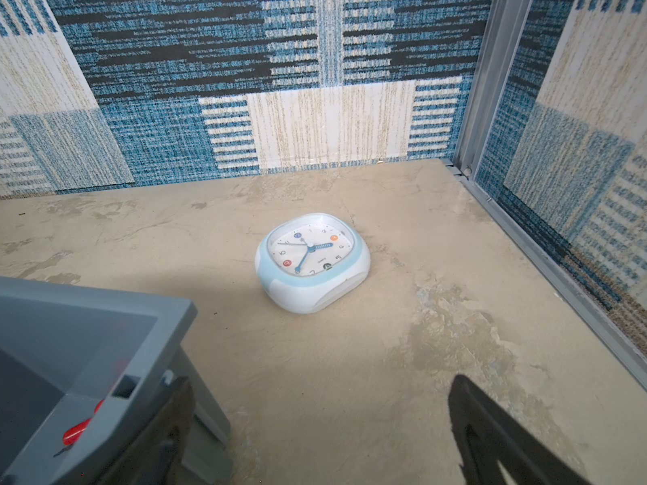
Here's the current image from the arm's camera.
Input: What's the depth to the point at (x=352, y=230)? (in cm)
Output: 28.0
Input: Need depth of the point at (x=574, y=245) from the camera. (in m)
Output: 0.295
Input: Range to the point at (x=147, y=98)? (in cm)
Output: 39.5
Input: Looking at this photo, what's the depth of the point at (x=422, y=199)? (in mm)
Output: 372
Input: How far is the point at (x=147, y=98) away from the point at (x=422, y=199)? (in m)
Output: 0.417
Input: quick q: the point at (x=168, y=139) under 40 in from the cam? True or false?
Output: true
